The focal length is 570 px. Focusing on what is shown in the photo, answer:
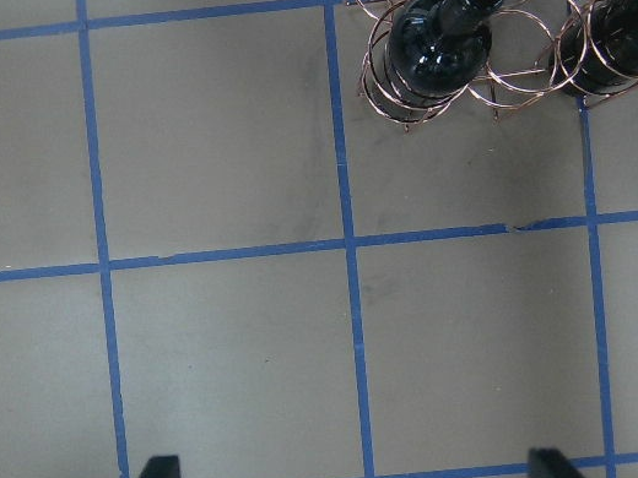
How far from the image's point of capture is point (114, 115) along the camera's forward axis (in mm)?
558

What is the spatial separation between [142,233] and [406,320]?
0.274 metres

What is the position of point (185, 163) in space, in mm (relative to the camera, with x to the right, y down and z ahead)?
(-131, -74, 558)

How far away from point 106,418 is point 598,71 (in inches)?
21.67

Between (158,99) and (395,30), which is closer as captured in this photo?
(395,30)

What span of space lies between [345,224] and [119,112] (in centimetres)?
24.8

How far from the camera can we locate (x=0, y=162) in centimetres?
55.9

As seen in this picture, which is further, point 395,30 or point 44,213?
point 44,213

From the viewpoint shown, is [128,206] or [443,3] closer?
[443,3]

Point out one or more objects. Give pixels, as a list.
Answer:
- basket (490,76)

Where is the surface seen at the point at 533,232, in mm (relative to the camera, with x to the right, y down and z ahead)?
(209, -6, 557)

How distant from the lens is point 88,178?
0.558 meters

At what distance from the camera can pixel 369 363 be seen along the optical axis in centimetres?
55.8

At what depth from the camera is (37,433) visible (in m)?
0.560

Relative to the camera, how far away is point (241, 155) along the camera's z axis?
0.558 meters

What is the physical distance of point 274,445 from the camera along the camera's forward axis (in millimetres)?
559

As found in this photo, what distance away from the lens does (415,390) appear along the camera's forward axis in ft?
1.831

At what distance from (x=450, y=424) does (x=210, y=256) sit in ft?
0.951
